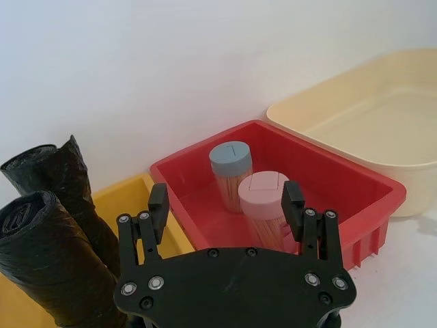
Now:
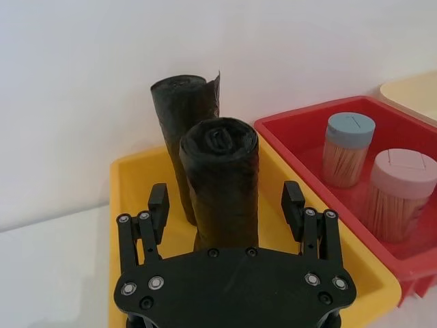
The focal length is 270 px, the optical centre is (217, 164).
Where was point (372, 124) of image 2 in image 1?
[247, 150]
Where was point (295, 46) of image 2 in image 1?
[169, 91]
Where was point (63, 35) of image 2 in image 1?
out of view
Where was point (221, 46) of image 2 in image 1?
[90, 106]
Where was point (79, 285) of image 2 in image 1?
out of view
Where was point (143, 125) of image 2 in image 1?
hidden
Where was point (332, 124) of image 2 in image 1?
[212, 157]
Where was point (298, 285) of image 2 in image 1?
on the gripper
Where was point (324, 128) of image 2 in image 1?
hidden
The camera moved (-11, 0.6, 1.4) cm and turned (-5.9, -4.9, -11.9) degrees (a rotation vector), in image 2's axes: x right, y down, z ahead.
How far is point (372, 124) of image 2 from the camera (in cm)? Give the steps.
Same point in image 1: (247, 150)
Lens distortion: small
Corrected for the turn = (247, 150) rotated by (5.9, 4.9, 11.9) degrees = (276, 131)
Disparity in x = 276 - 372 = -96 px
Pixels from centre = 276 - 217 = 59 px
Depth = (focal length · move right - pixels from centre · move ahead) / disparity = (270 · (-11) - 59 · 1.4) / (-96) = (-2970 - 82.6) / (-96) = -3052.6 / (-96) = 31.8 cm
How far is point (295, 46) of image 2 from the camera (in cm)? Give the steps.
Same point in image 1: (169, 91)
Lens distortion: small
Corrected for the turn = (169, 91) rotated by (5.9, 4.9, 11.9) degrees = (210, 55)
Disparity in x = 210 - 295 = -85 px
Pixels from centre = 210 - 217 = -7 px
Depth = (focal length · move right - pixels from centre · move ahead) / disparity = (270 · (-11) - (-7) · 1.4) / (-85) = (-2970 - (-9.8)) / (-85) = -2960.2 / (-85) = 34.8 cm
